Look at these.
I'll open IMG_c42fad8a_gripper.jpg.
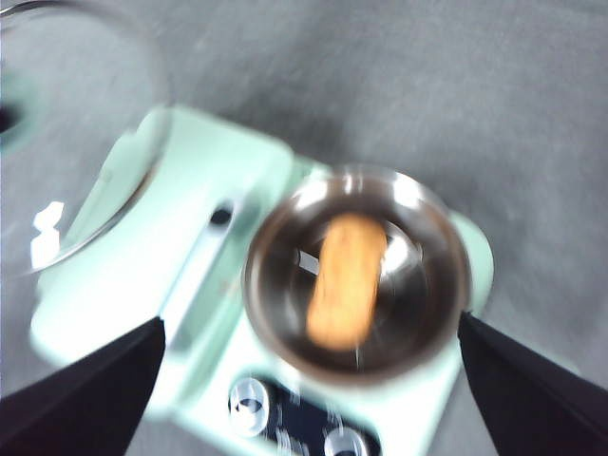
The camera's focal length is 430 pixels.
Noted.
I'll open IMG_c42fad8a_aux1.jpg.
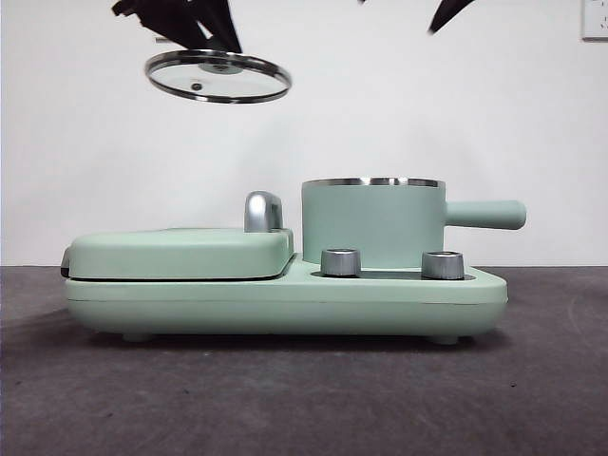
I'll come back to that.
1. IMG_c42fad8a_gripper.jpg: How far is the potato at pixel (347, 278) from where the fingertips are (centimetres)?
approx. 17.1 cm
